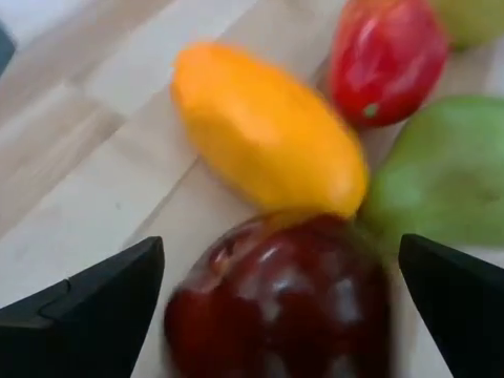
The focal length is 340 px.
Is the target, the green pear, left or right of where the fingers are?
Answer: That's right.
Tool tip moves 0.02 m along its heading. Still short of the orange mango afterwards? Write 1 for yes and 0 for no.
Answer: 1
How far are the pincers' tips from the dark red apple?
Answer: It measures 0.026 m.
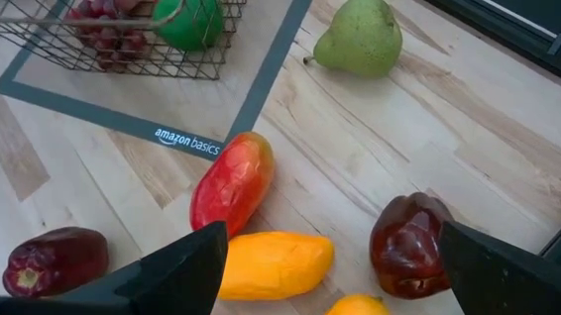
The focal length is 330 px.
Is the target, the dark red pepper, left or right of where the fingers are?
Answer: That's right.
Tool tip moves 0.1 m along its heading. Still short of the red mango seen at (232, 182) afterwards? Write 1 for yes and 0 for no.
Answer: 1
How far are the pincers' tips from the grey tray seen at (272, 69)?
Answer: It measures 0.334 m.
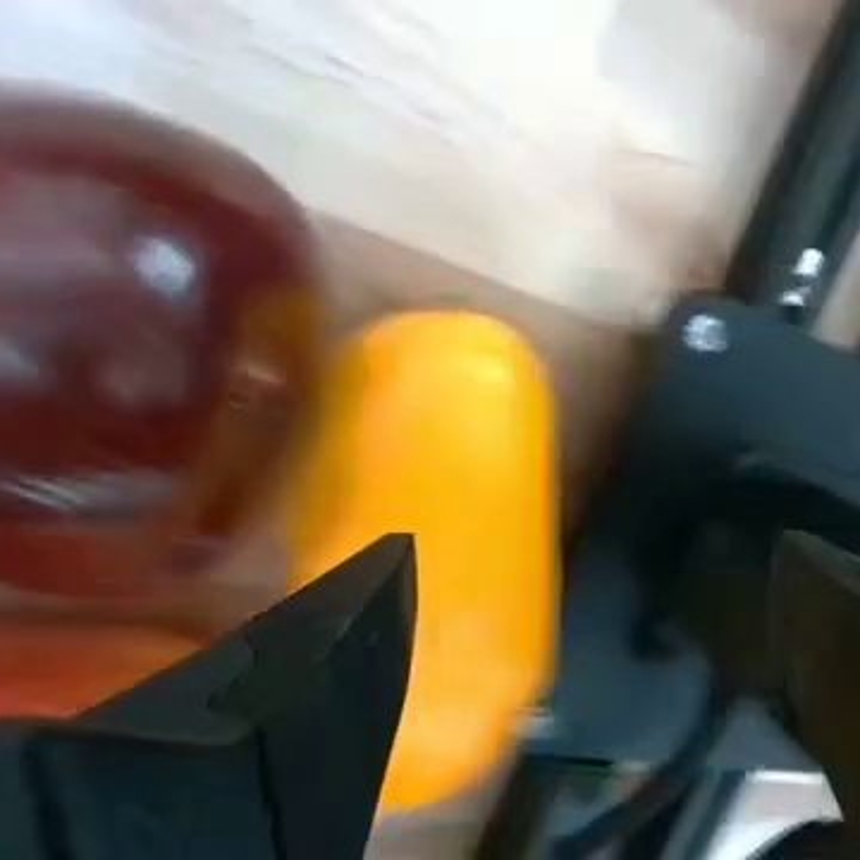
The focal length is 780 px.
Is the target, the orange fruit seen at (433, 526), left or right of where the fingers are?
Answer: That's left.
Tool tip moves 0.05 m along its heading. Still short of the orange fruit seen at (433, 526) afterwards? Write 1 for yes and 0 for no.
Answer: 0
